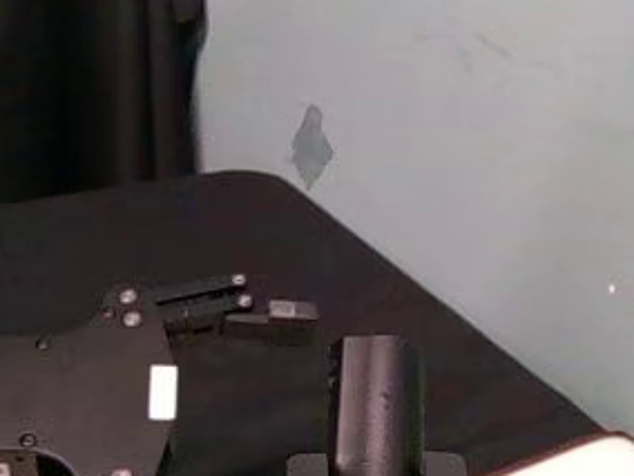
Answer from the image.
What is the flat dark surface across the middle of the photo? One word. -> Table
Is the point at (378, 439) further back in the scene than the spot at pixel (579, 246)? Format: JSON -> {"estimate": false}
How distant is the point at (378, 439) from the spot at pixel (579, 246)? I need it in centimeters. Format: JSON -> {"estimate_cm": 35.9}
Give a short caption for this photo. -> Black gripper above a dark surface
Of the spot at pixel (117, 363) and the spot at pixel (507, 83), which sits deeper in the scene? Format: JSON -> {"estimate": "spot at pixel (507, 83)"}
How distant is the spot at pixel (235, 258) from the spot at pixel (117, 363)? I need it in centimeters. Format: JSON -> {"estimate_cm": 36.0}
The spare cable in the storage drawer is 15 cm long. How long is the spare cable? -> 15 cm
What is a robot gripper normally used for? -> It is used to grasp and hold objects.
